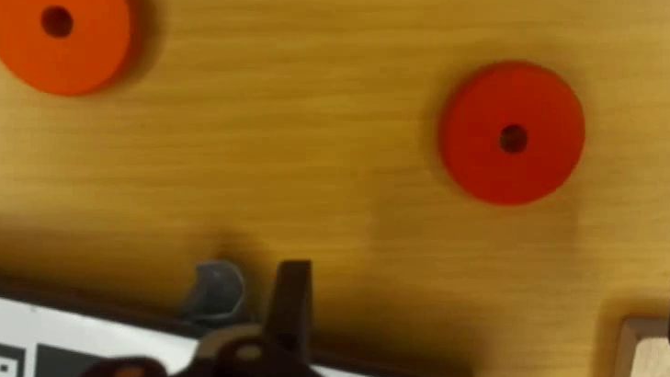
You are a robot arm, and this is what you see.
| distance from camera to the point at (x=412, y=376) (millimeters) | 181 |
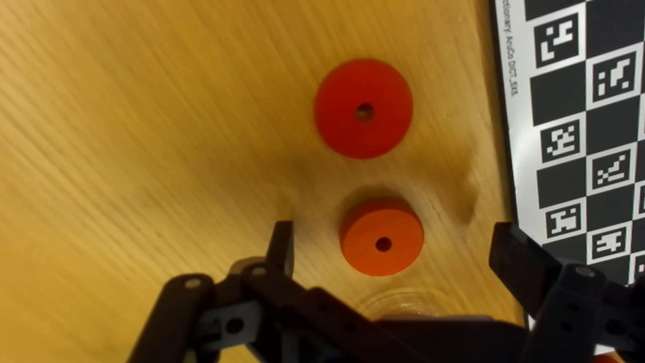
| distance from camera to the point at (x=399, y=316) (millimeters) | 191 |
